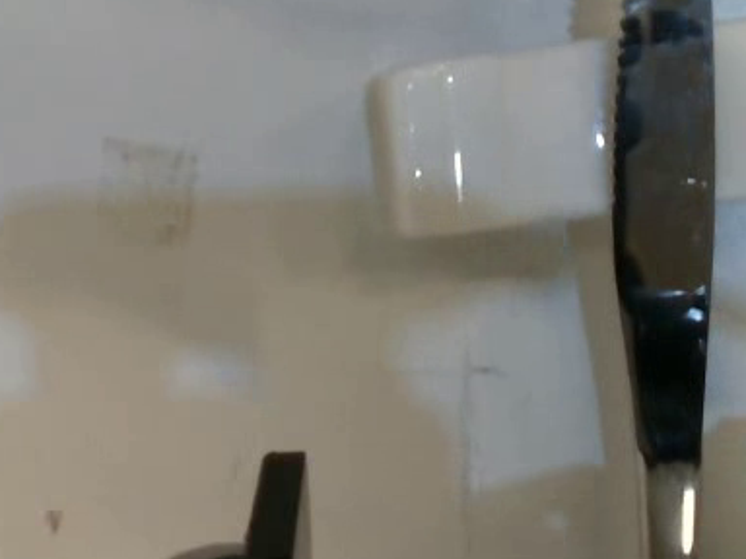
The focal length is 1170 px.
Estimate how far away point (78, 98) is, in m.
0.228
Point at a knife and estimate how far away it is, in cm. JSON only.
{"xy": [663, 117], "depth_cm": 20.3}
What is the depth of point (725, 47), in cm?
20.2
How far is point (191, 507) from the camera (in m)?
0.235
